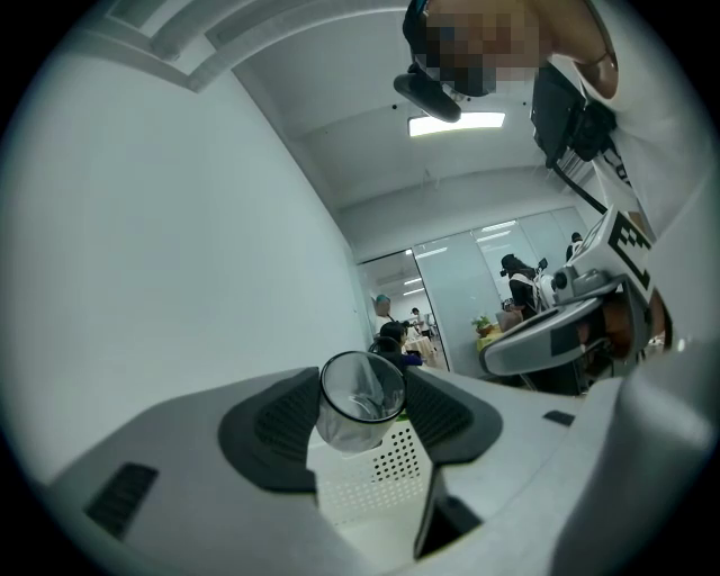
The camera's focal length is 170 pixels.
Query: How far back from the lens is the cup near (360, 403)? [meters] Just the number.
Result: 0.09
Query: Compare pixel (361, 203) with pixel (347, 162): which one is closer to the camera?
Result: pixel (347, 162)
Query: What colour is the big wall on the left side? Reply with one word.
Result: White
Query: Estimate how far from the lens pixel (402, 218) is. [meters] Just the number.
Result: 2.61
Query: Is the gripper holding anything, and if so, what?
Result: Yes, it's holding a clear, round glass or cup between its two dark jaws.
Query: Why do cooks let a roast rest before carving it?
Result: Resting helps the meat hold on to its juices, so less runs out when it's cut.
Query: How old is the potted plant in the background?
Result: I can't tell the plant's age from a photo.
